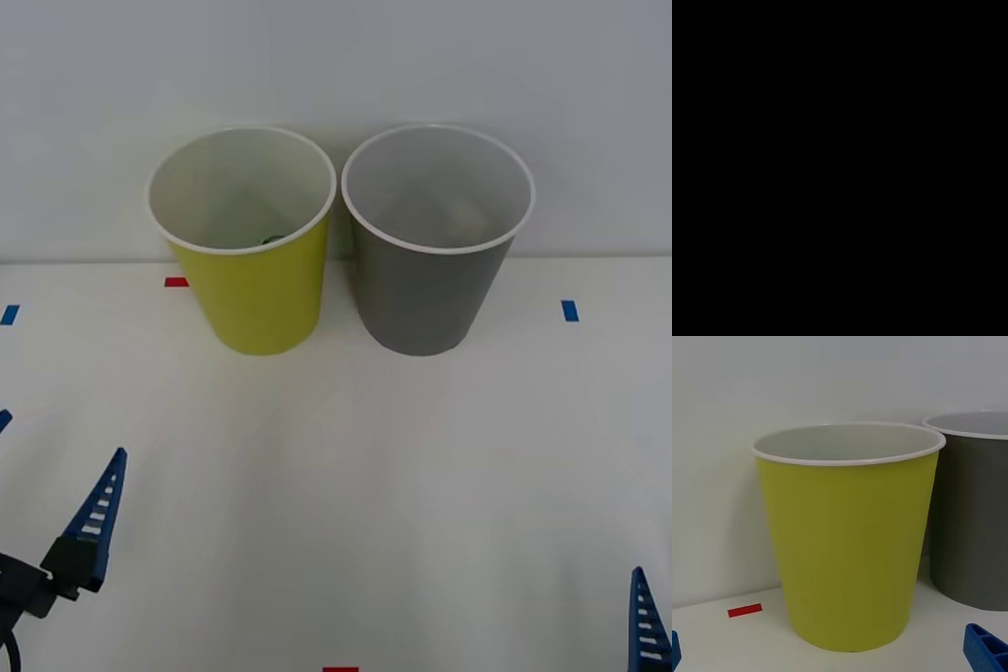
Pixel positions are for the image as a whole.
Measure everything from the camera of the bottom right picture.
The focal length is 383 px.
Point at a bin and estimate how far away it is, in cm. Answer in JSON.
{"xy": [848, 537], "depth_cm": 36.5}
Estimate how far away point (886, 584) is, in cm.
40.3
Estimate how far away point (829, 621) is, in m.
0.42
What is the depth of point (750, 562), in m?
0.55
